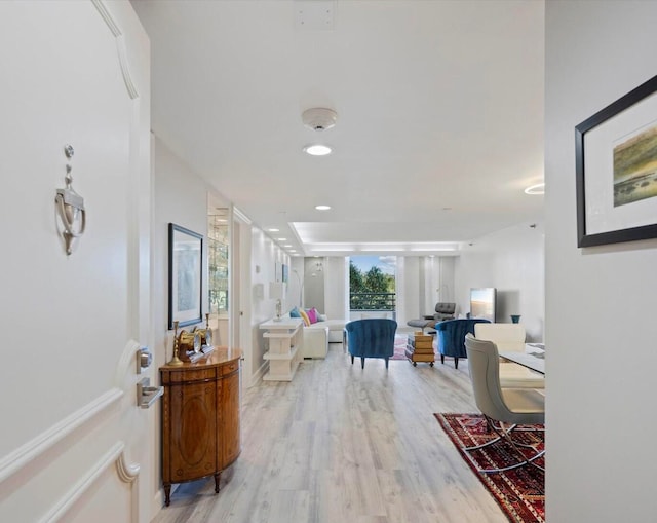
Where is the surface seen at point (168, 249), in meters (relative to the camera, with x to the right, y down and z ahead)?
(-1.04, -0.08, 2.49)

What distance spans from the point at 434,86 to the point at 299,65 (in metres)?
0.63

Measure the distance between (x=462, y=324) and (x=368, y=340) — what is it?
1.56 meters

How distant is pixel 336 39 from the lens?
4.58 feet

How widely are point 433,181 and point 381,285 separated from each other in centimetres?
853

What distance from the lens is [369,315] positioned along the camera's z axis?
1161 cm

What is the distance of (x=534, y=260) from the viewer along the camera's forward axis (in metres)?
5.86

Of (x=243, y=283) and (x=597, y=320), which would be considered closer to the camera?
(x=597, y=320)

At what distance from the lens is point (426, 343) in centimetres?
640

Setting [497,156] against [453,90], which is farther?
[497,156]

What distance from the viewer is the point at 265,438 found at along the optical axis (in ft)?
11.2

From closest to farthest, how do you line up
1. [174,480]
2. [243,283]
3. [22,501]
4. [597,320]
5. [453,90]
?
1. [22,501]
2. [597,320]
3. [453,90]
4. [174,480]
5. [243,283]

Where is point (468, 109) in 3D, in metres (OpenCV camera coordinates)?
(0.72, -0.78, 1.95)

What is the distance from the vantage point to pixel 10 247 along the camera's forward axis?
24.3 inches

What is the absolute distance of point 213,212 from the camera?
478 cm

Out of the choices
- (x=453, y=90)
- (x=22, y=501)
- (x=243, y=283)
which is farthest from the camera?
(x=243, y=283)

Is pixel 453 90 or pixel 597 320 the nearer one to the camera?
pixel 597 320

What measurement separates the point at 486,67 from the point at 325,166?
4.95ft

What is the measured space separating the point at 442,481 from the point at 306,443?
1.17m

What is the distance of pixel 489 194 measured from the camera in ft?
12.7

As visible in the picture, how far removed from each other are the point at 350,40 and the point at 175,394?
2184 mm

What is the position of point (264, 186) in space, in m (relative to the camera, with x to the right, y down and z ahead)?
(-0.59, -0.69, 3.50)

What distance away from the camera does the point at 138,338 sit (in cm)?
111
